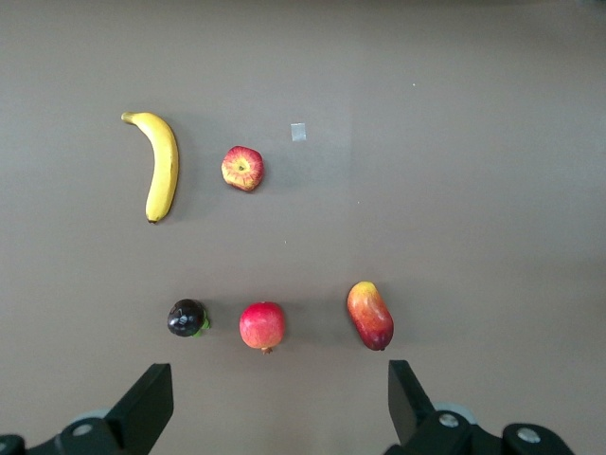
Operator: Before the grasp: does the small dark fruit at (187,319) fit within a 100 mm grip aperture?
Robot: yes
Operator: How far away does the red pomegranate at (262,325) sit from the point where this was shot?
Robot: 59.8 cm
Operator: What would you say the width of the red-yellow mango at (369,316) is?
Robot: 6.0 cm
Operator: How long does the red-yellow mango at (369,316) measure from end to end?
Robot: 11.3 cm
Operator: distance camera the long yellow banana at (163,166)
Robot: 60.3 cm
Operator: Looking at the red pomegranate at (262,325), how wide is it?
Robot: 7.7 cm
